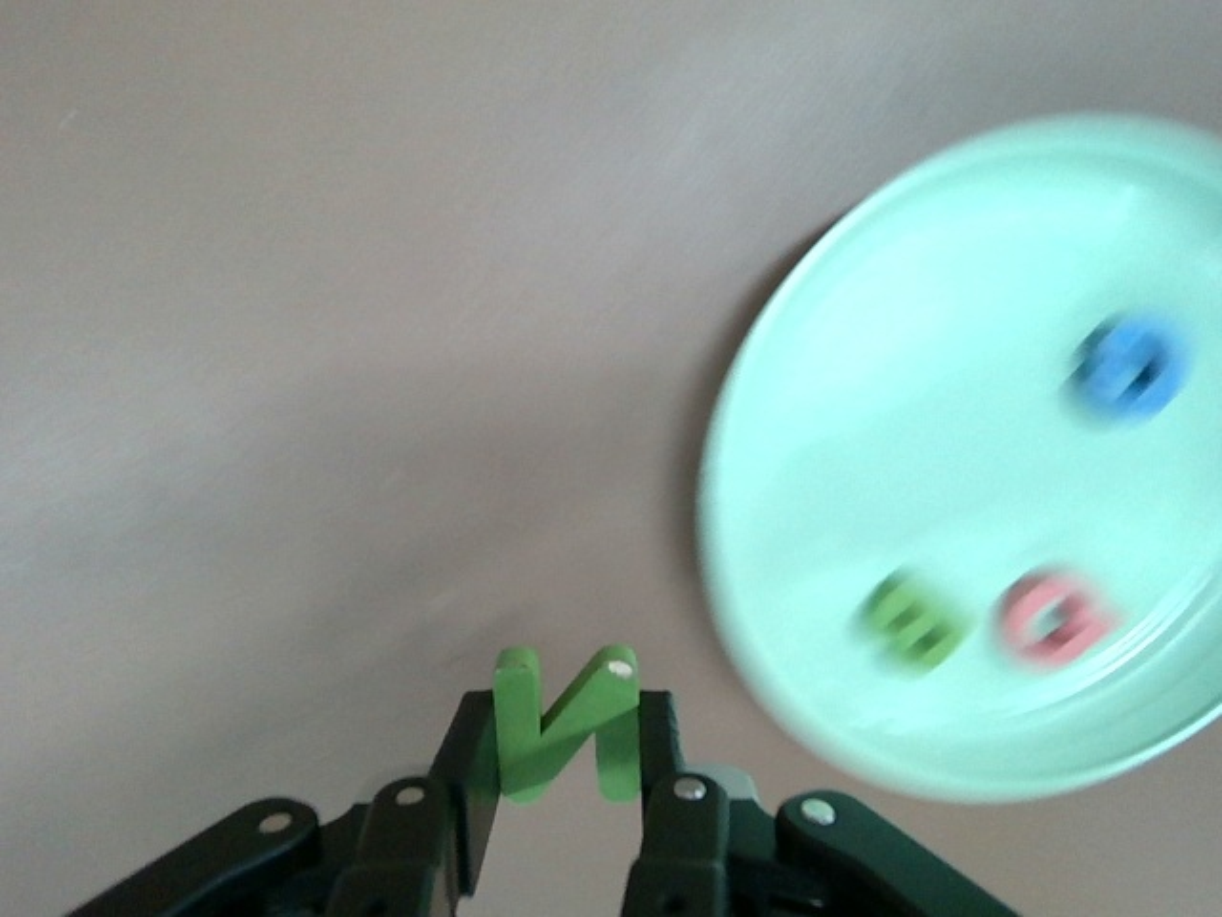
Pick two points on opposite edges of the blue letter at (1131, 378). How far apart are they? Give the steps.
True size ≈ 3.2 cm
Endpoints: (1131, 314), (1131, 417)
Size in pixels = 417 - 314 = 103 px
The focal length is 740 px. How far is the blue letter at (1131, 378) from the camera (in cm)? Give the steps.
Depth = focal length * true size / size in pixels = 740 * 3.2 / 103 = 23.0 cm
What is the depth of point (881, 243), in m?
0.21
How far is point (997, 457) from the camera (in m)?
0.23
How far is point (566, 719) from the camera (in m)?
0.15
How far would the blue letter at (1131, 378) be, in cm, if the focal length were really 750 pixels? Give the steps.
Depth = focal length * true size / size in pixels = 750 * 3.2 / 103 = 23.3 cm
